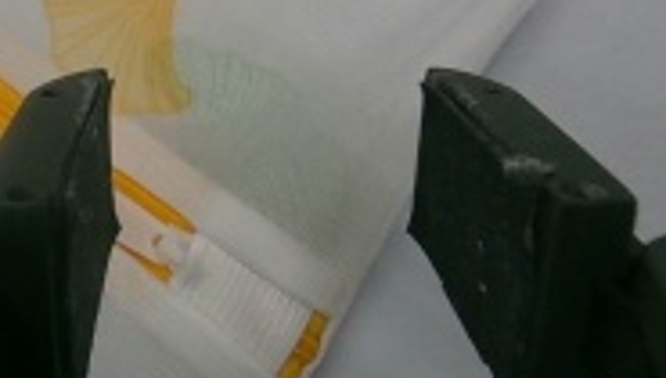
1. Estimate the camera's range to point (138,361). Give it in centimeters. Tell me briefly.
Roughly 14.2 cm.
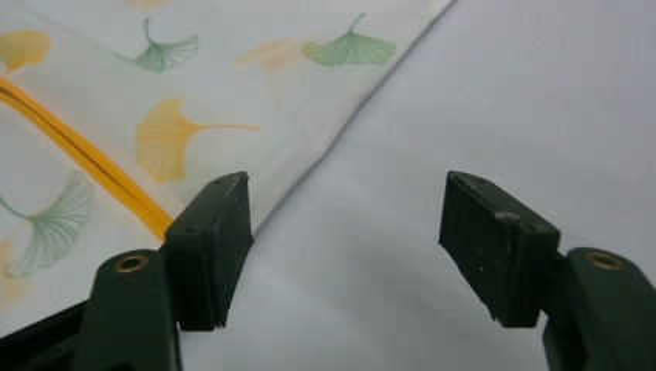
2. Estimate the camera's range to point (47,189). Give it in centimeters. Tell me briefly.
Roughly 18.3 cm.
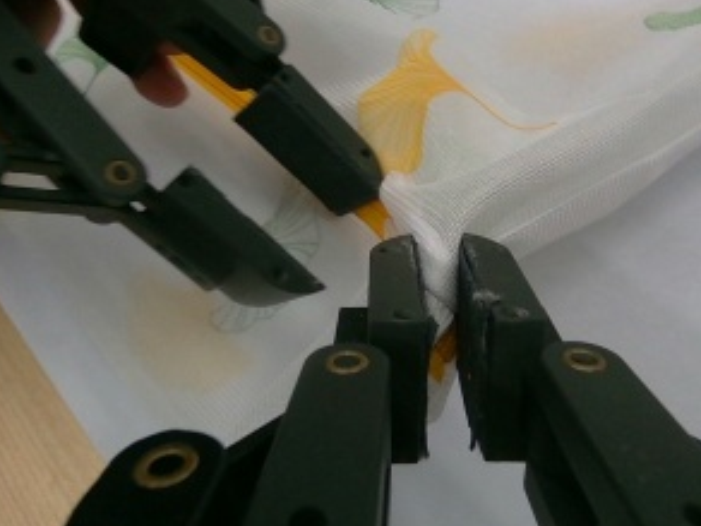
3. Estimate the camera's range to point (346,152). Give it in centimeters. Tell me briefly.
Roughly 14.4 cm.
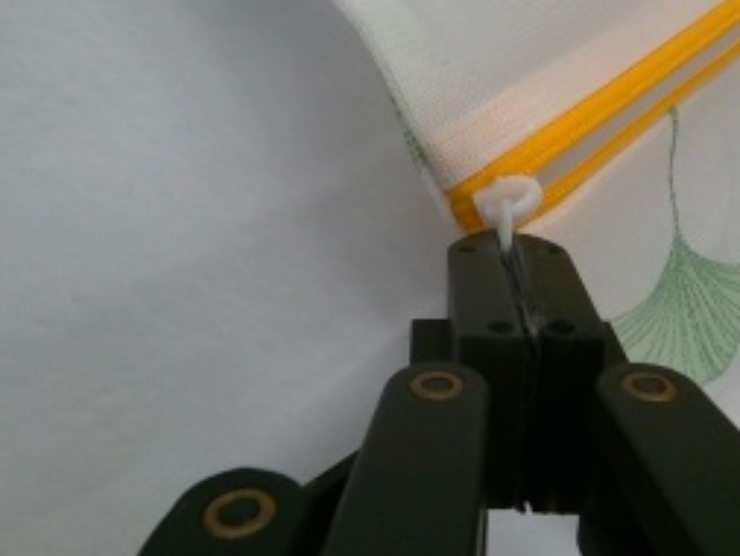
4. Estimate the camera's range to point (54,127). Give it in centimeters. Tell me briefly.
Roughly 12.7 cm.
